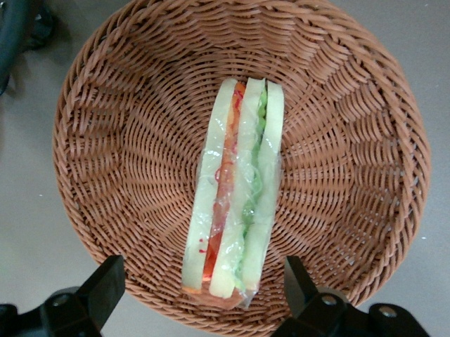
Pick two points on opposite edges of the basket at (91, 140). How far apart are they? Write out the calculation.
Actual size: about 28.9 cm
Edges: (55, 168), (429, 168)
Size in pixels = 429 - 55 = 374 px
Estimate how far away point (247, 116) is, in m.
0.187
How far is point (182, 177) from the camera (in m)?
0.261
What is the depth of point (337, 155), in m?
0.225
